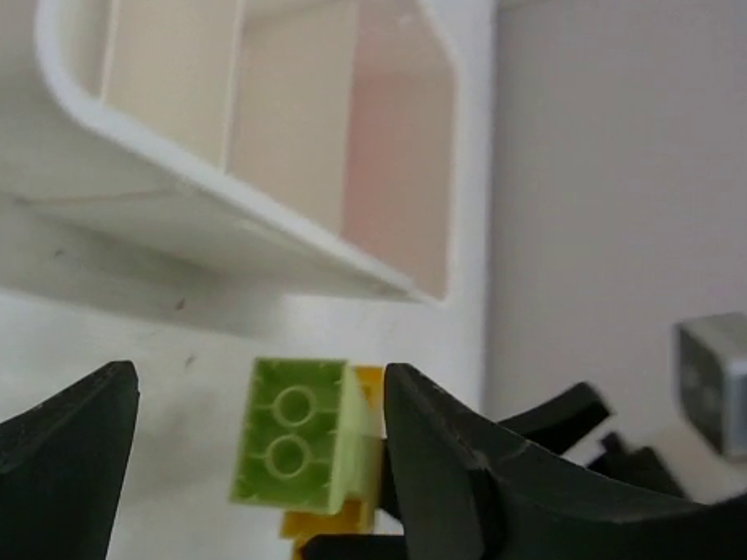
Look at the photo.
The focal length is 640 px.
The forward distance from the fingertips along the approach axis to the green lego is 1.2 cm.
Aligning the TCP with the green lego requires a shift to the right.
